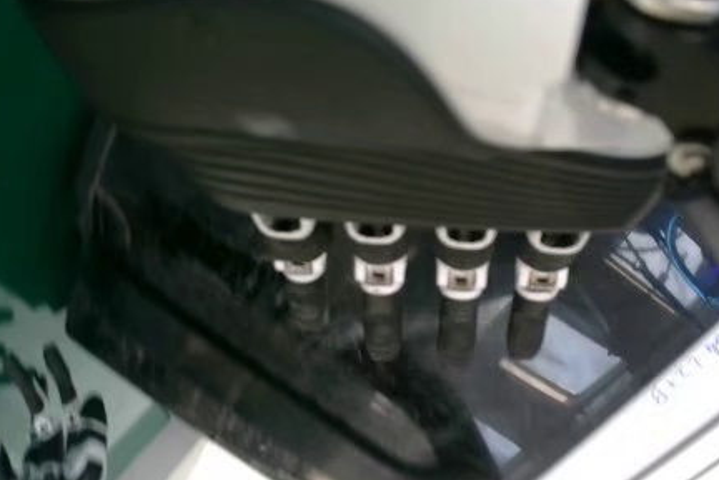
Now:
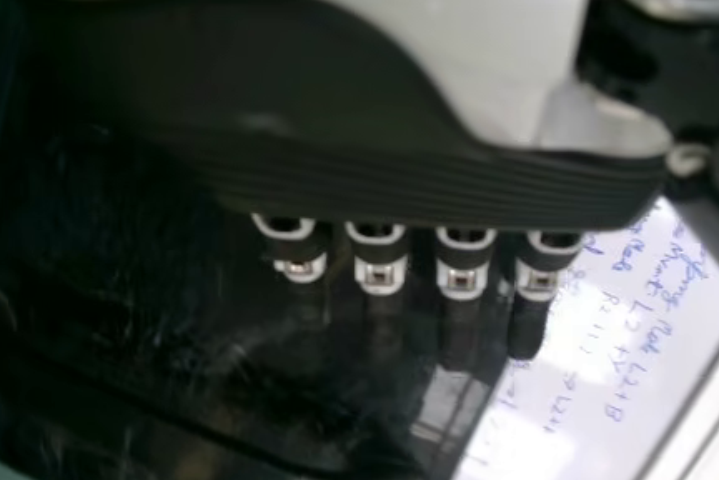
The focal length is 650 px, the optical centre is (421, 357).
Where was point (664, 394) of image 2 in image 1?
[711, 393]
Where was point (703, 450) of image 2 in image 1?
out of view
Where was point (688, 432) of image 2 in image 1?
out of view
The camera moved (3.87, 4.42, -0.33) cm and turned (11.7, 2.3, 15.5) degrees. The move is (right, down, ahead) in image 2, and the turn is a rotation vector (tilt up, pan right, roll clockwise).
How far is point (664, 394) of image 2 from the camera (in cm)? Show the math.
Match in image 1: (711, 393)
Lens distortion: too large to triangulate
Estimated depth ≈ 56.9 cm
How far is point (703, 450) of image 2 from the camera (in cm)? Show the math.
Match in image 1: out of view, so can't triangulate
Estimated depth ≈ 58.0 cm
